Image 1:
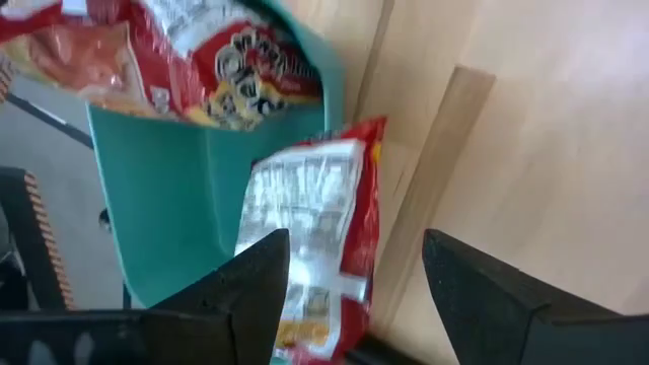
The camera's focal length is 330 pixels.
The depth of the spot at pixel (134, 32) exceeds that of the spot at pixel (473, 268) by 0.05 metres.
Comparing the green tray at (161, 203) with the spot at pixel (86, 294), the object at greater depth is the spot at pixel (86, 294).
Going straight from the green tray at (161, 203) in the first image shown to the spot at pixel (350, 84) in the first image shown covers 0.16 metres.
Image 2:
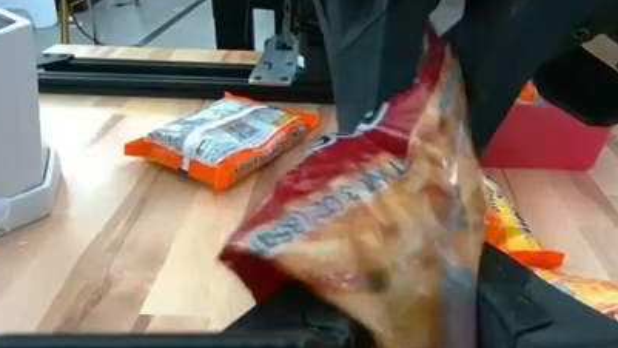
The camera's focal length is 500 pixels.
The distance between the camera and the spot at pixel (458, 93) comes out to 0.11 metres.
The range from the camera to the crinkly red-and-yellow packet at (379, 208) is 0.08 metres.
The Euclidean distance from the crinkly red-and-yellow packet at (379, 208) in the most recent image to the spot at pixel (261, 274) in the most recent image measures 0.02 metres.
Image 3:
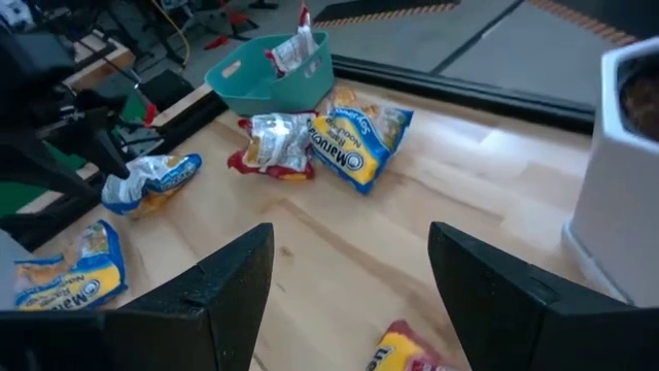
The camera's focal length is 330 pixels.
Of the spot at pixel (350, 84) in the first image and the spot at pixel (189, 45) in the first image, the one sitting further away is the spot at pixel (350, 84) in the first image.
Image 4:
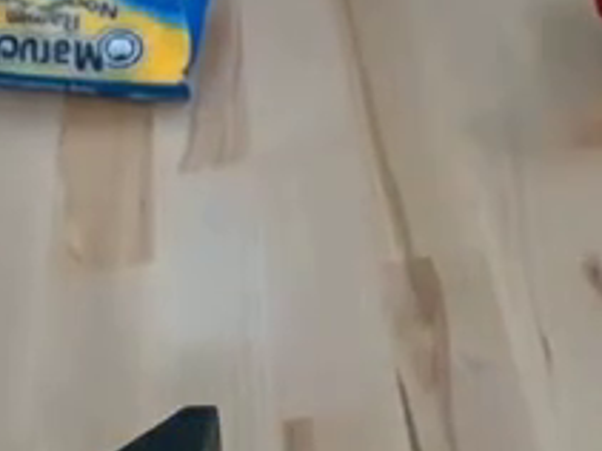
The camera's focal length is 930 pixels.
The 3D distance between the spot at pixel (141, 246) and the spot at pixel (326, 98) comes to 0.11 metres.
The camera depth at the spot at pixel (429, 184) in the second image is 0.08 metres.
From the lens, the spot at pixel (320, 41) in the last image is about 0.46 metres away.
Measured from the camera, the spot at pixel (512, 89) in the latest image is 0.43 metres away.
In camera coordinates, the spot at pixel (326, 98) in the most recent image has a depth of 0.43 metres.
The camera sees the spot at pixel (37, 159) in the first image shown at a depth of 1.90 metres.
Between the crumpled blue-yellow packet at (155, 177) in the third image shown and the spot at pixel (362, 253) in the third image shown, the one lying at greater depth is the crumpled blue-yellow packet at (155, 177) in the third image shown.
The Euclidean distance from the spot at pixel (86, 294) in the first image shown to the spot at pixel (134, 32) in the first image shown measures 2.62 metres.
